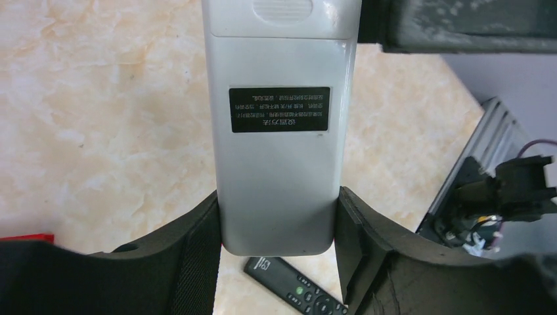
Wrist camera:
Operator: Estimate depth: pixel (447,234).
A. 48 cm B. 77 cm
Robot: A. 48 cm
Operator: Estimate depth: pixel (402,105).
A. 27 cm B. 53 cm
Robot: B. 53 cm
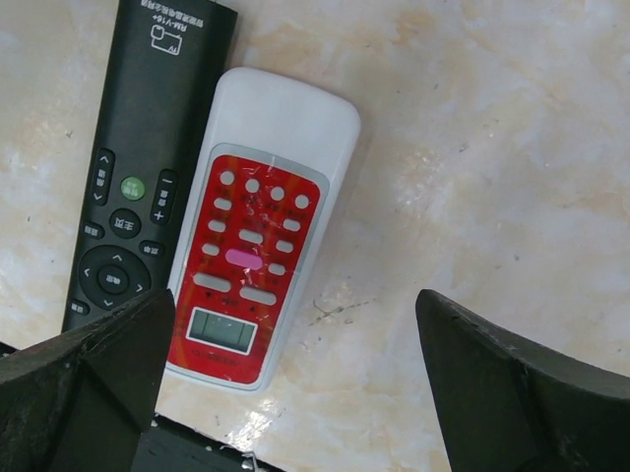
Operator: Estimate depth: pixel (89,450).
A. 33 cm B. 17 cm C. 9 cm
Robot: C. 9 cm
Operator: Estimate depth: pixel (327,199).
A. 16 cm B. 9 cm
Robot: A. 16 cm
